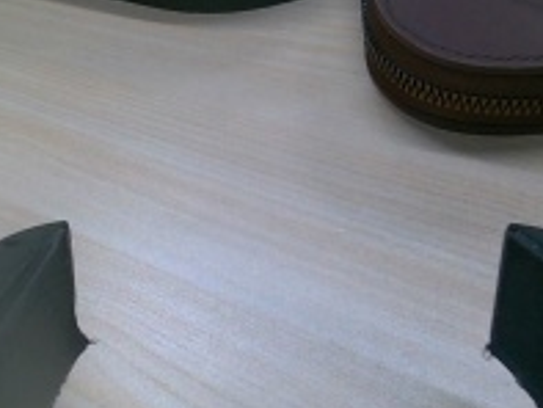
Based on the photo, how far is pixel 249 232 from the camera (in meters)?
0.167

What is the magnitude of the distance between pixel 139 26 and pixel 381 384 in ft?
0.522

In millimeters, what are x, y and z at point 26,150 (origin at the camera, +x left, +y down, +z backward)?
(84, -18, -200)

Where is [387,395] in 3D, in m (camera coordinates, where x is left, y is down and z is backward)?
(-0.026, 0.044, -0.138)

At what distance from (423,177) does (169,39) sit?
10.7 centimetres

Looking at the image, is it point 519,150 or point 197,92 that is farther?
point 197,92

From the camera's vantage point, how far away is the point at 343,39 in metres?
0.204

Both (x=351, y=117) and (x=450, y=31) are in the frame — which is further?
(x=351, y=117)

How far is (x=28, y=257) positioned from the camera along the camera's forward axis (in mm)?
83

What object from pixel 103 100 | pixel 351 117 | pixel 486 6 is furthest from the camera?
pixel 103 100

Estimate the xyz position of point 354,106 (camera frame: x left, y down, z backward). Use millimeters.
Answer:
(-25, -30, -187)

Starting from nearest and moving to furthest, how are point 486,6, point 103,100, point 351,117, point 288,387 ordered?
point 288,387 < point 486,6 < point 351,117 < point 103,100

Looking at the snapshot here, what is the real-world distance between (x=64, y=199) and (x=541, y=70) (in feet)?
0.453

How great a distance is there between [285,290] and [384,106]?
0.067 m

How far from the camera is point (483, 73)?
15.3cm

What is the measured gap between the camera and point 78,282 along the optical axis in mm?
167

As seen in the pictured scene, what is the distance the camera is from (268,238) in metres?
0.166

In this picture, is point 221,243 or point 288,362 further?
point 221,243

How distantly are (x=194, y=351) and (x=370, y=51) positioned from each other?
10.2 centimetres

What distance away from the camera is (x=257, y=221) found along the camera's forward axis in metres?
0.169

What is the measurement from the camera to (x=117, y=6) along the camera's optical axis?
23.5 centimetres

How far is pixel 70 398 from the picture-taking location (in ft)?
0.486

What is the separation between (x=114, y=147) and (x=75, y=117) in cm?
2.3
